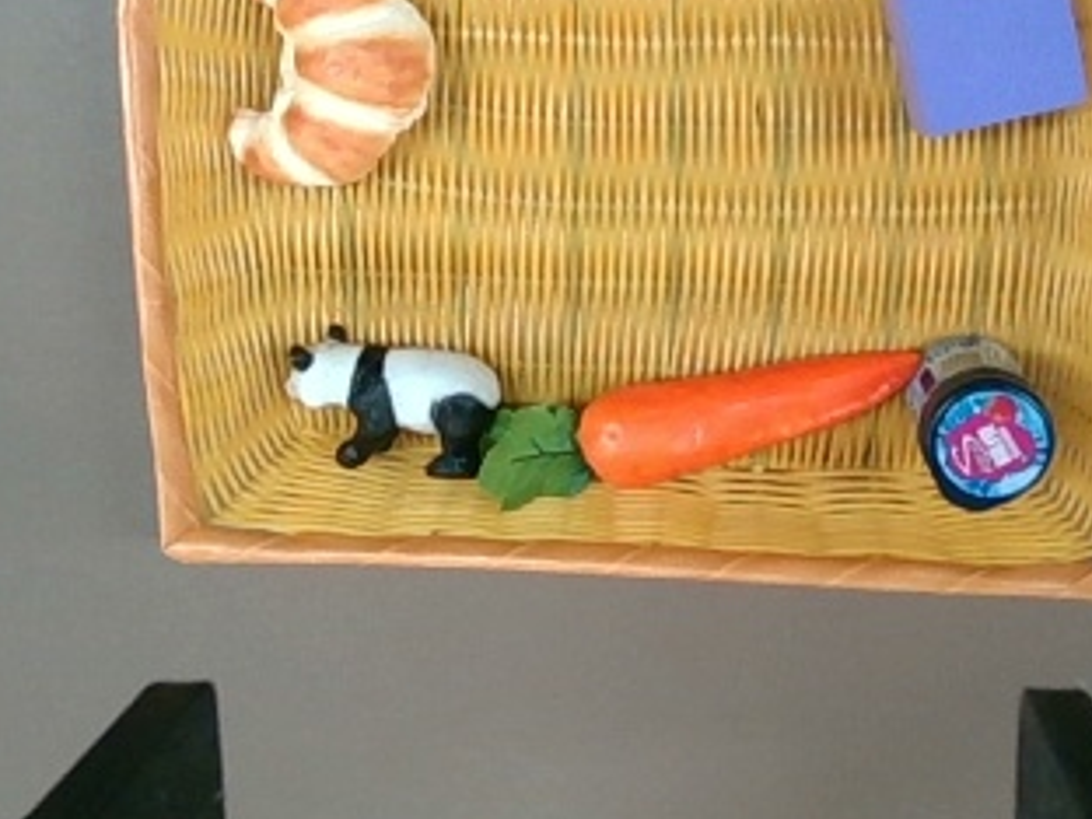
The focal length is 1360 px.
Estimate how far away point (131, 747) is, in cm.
13.2
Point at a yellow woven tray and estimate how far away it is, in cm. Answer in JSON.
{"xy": [666, 173], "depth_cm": 57.1}
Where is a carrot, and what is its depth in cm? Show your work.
Pixel: (649, 432)
Edge pixels: (578, 444), (887, 398)
Size in pixels = √((887 − 578)² + (444 − 398)²) = 312 px
Physical size ≈ 12.7 cm
Distance from the camera = focal length × physical size / size in pixels = 1360 × 12.7 / 312 = 55.4 cm
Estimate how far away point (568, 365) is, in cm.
58.2
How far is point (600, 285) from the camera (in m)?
0.58
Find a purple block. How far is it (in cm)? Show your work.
Pixel: (985, 33)
Edge pixels: (899, 58), (1073, 20)
Size in pixels = √((1073 − 899)² + (58 − 20)²) = 178 px
Physical size ≈ 6.4 cm
Distance from the camera = focal length × physical size / size in pixels = 1360 × 6.4 / 178 = 48.9 cm
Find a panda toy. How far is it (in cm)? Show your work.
Pixel: (418, 390)
Edge pixels: (288, 384), (486, 429)
Size in pixels = √((486 − 288)² + (429 − 384)²) = 203 px
Physical size ≈ 8.5 cm
Distance from the camera = focal length × physical size / size in pixels = 1360 × 8.5 / 203 = 56.9 cm
